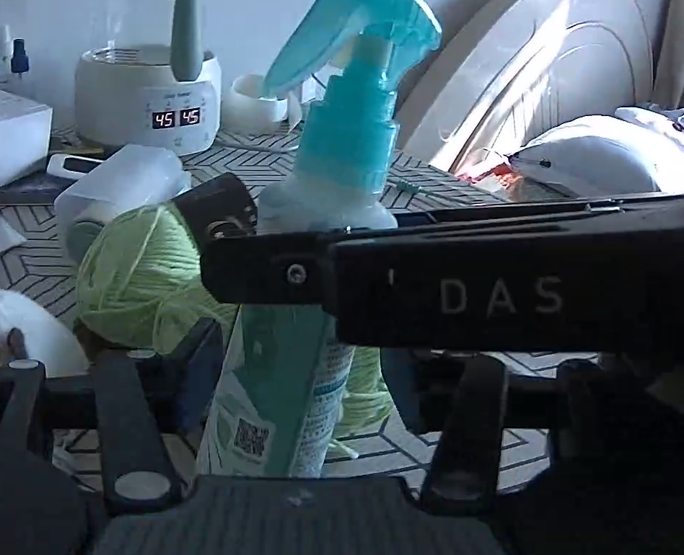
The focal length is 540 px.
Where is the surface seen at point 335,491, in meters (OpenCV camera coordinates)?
(0.000, 0.028, 0.067)

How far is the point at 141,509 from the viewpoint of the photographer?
0.061 m

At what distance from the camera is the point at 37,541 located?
5.0 cm

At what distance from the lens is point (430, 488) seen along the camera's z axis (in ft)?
0.225

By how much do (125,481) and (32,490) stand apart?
0.013 m

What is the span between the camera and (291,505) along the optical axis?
64 mm

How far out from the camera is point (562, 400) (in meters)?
0.095

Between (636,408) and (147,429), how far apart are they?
84 millimetres

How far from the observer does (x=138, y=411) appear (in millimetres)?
85

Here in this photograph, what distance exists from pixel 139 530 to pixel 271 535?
16mm

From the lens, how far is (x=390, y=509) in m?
0.064

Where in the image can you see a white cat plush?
[3, 334]

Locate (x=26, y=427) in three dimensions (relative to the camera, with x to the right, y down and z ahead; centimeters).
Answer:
(-5.1, 2.6, 7.6)

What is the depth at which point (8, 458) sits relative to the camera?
62mm

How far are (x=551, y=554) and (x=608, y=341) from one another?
0.121 ft
